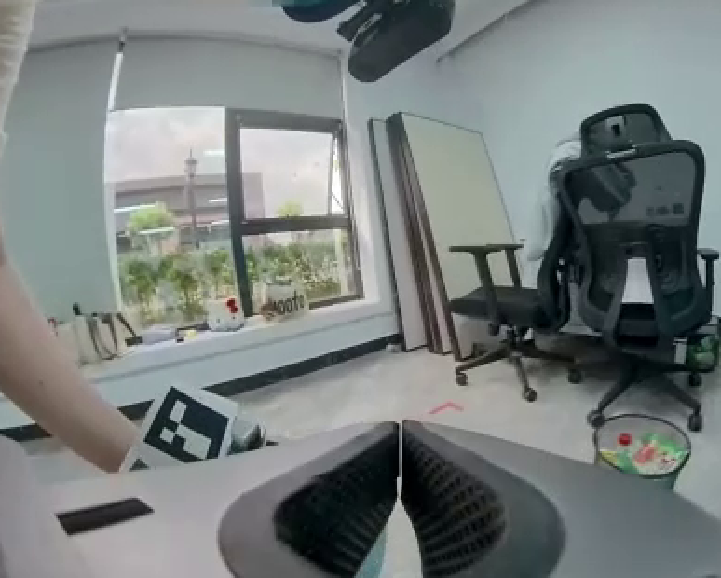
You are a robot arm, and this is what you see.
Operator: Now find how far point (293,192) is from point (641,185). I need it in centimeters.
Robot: 222 centimeters
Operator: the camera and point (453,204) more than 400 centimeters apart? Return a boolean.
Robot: false
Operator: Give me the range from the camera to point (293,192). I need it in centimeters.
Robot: 222 centimeters
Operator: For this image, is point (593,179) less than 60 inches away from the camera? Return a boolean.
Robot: true
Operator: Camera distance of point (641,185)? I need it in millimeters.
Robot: 650 millimeters
